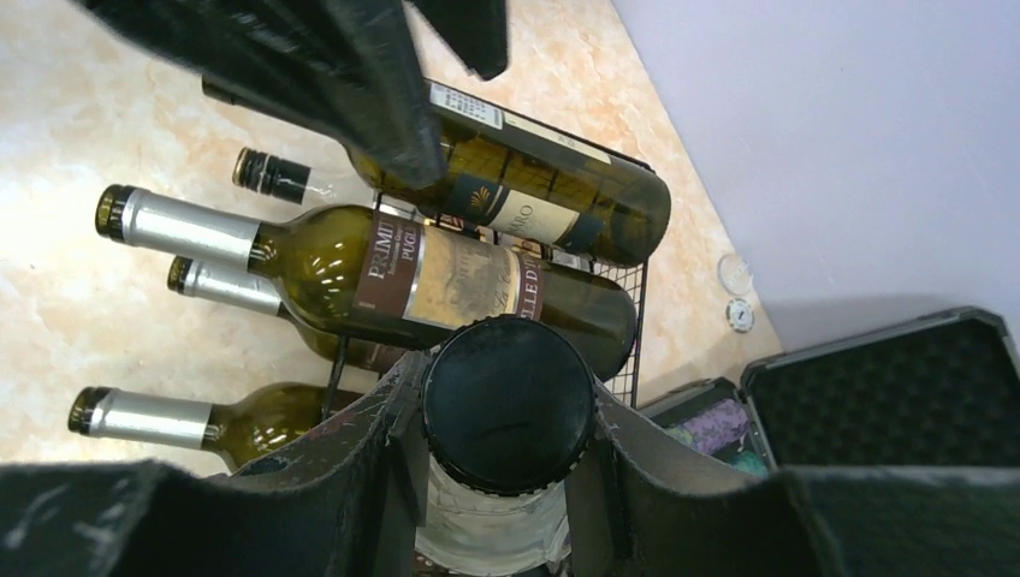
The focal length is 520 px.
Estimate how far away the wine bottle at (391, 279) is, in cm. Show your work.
Physical size ≈ 29.3 cm
Edge pixels: (95, 215), (635, 333)
Size in pixels = sqrt((635 - 95)^2 + (333 - 215)^2) = 553 px
Depth = focal length * physical size / size in pixels = 520 * 29.3 / 553 = 27.6 cm
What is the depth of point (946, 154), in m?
0.426
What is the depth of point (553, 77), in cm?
57.6
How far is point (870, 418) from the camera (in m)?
0.472
